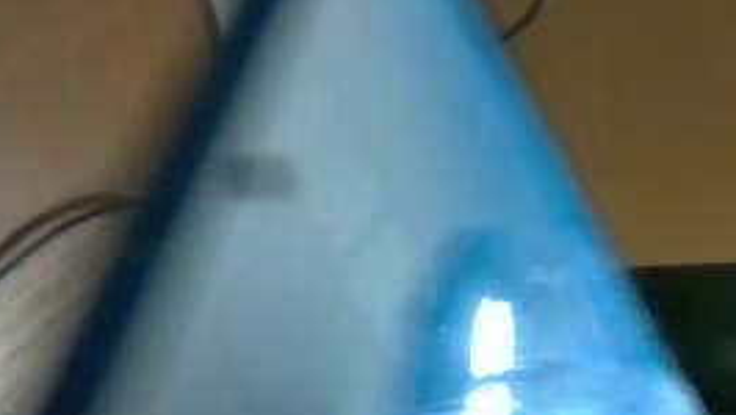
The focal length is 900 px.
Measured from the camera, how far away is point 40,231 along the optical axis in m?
0.37

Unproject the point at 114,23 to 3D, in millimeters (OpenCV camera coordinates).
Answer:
(-112, -82, 417)

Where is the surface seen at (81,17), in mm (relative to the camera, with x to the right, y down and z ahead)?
(-120, -80, 396)

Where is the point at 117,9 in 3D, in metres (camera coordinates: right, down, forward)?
(-0.111, -0.089, 0.419)

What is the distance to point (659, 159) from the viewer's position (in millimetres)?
876

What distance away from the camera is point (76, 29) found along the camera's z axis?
1.287 ft

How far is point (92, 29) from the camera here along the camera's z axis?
40.2cm

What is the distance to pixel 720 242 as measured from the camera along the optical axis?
0.90 meters

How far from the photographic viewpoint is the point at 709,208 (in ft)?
2.90

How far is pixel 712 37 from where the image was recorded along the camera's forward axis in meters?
0.80

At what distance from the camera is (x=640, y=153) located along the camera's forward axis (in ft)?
2.89

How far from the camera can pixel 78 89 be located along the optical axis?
15.50 inches
